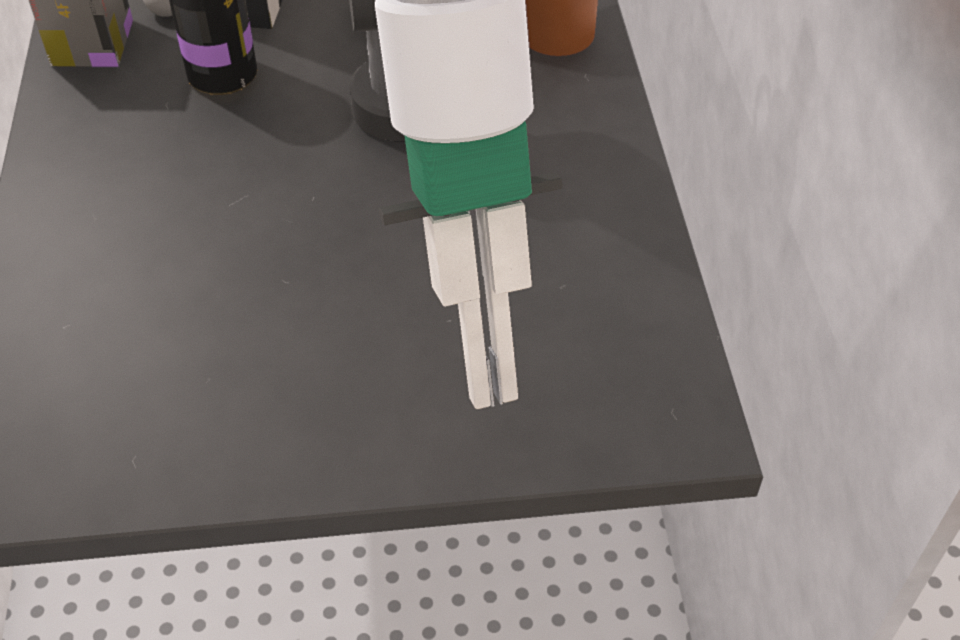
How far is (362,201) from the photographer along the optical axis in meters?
1.023

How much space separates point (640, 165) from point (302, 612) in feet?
3.388

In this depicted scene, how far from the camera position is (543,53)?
45.37 inches

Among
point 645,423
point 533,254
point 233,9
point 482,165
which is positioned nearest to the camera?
point 482,165

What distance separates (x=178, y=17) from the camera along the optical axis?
1.051 m

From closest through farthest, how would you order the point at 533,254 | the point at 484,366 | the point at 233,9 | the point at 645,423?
the point at 484,366 < the point at 645,423 < the point at 533,254 < the point at 233,9

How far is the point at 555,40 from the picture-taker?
113.7 centimetres

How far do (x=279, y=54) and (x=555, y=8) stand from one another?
0.269 metres

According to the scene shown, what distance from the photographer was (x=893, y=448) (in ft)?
3.225

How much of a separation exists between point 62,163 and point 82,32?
14.1 centimetres

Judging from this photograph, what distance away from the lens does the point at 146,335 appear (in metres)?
0.927

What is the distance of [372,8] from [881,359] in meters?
0.510

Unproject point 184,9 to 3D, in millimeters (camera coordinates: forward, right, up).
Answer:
(1038, -257, 270)

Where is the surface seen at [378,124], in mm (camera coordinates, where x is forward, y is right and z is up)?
(1056, -90, 173)

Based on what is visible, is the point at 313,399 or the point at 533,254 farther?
the point at 533,254

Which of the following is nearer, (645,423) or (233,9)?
(645,423)

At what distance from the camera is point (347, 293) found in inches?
37.61

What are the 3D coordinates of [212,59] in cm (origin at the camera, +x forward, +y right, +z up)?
(107.6, -24.1, 23.5)

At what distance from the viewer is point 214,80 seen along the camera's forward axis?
1.094 m

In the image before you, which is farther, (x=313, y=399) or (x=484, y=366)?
(x=313, y=399)

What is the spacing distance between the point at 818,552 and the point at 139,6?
34.35 inches

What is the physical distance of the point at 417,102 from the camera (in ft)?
1.727

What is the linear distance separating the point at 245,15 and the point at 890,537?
0.724 m
